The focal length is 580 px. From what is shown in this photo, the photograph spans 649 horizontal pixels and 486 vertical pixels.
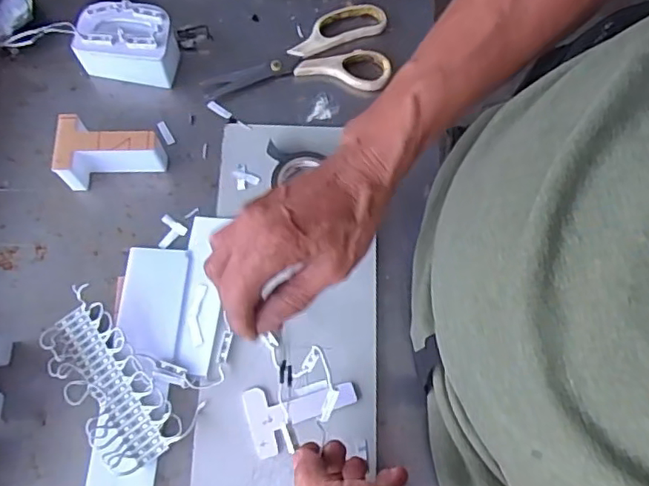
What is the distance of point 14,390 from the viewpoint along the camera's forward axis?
46.0 centimetres

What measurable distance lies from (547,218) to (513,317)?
48 mm

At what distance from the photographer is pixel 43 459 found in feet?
1.45

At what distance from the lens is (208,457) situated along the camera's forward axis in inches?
17.33

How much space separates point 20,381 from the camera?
46.2 cm

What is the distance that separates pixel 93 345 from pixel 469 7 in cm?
36.9

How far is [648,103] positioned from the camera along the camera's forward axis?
0.26m

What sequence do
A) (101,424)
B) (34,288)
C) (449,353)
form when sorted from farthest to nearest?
(34,288)
(101,424)
(449,353)

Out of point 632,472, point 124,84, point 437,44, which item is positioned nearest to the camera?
point 632,472

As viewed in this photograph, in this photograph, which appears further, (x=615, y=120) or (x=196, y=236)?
(x=196, y=236)

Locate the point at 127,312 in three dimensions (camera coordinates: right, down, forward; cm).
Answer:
(-15.9, 5.6, 47.0)

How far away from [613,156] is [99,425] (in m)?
0.39

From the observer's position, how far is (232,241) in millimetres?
366

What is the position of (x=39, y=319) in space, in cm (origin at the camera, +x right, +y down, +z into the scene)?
(-23.4, 6.3, 47.7)

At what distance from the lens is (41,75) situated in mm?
556

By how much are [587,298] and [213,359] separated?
30.0cm

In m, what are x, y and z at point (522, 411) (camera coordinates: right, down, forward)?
(0.091, 0.078, 0.267)

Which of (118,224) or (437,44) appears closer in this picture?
(437,44)

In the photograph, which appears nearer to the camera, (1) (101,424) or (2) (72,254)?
(1) (101,424)

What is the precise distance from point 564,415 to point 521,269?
6.4cm

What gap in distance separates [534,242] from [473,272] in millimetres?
49

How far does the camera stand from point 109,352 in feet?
1.51

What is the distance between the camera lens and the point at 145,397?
0.44 m
